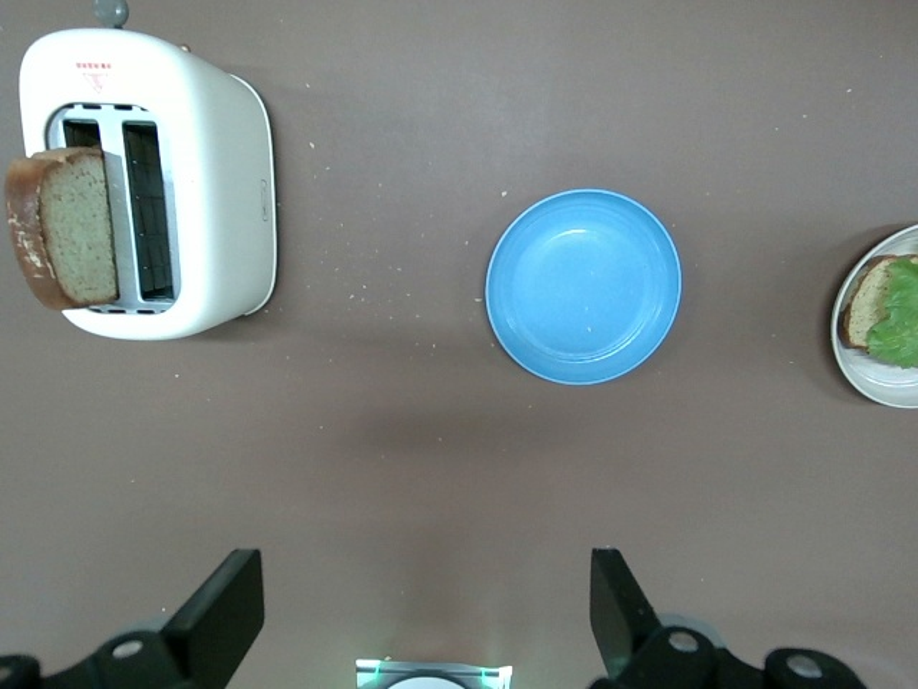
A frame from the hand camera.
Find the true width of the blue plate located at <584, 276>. 19.7 centimetres
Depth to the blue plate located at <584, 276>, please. 57.3 centimetres
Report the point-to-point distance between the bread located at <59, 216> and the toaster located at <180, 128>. 10.0 centimetres
